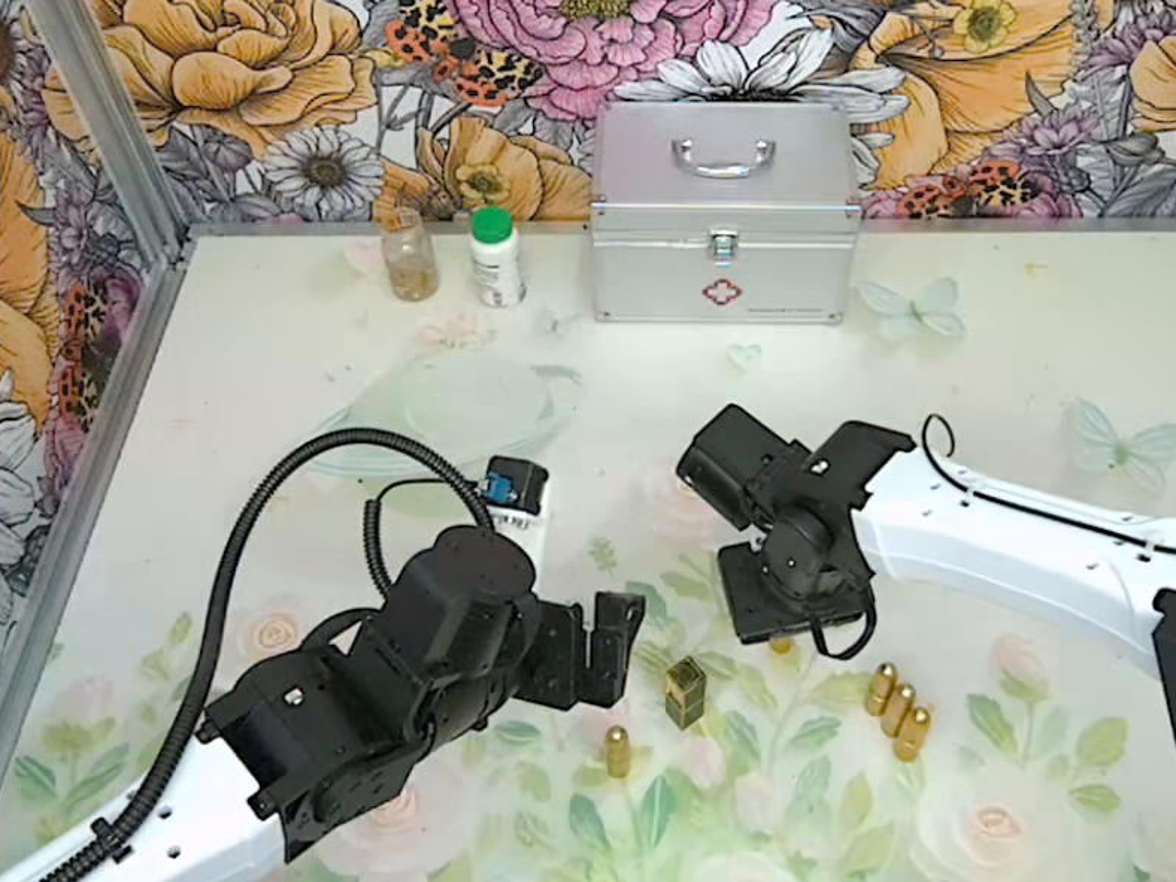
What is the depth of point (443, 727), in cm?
59.9
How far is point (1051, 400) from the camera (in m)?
1.094
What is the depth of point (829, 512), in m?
0.635
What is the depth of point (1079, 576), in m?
0.531
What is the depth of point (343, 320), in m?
1.168
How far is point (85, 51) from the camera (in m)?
1.074
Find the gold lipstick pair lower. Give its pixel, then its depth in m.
(906, 727), 0.847 m
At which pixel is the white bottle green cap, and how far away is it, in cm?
(494, 248), 111.9 cm
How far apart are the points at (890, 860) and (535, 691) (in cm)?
32.6
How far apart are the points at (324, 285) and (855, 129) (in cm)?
58.0
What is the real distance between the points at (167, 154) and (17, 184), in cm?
21.8
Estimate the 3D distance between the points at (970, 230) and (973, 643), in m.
0.521
